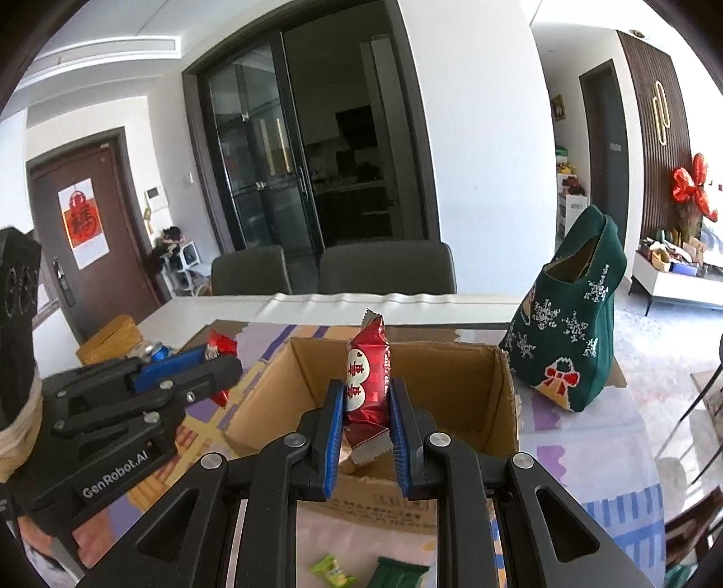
The distance from the camera to the box at pixel (452, 367) comes out to 10.4 inches.
Measured from the camera, the taller red snack packet at pixel (367, 371) is 4.4 inches away.
Looking through the camera, the surface at (147, 193) is about 62.6 inches away.
